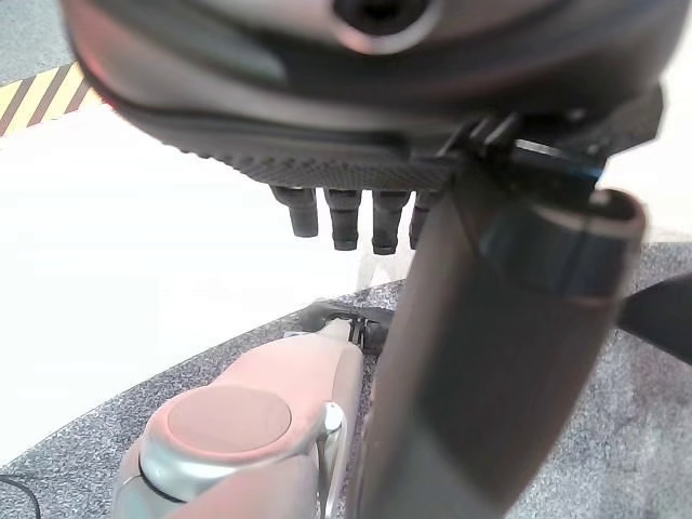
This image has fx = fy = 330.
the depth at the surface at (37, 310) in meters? 0.509 metres
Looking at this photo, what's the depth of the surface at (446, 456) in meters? 0.073 metres
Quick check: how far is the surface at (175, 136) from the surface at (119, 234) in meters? 0.580 metres
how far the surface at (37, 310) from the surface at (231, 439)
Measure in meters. 0.562 metres
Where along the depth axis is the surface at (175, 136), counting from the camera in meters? 0.061 metres
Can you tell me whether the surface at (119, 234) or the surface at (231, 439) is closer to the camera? the surface at (231, 439)
